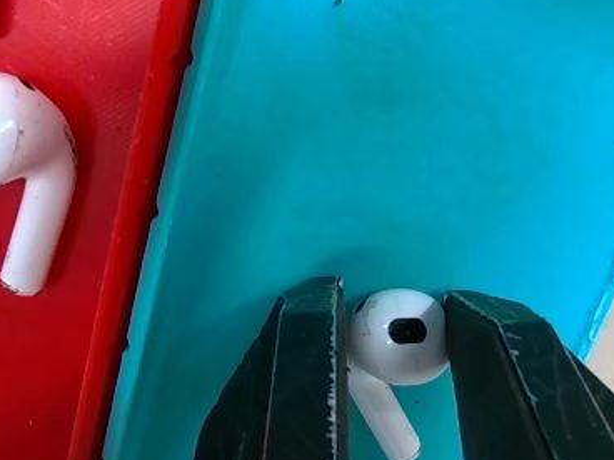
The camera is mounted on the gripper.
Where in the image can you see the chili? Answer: Chili not found
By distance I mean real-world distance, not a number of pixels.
Please compute the straight-line distance between the spot at <609, 175> and the spot at <95, 162>. Answer: Approx. 0.076m
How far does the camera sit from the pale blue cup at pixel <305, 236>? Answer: No pale blue cup visible
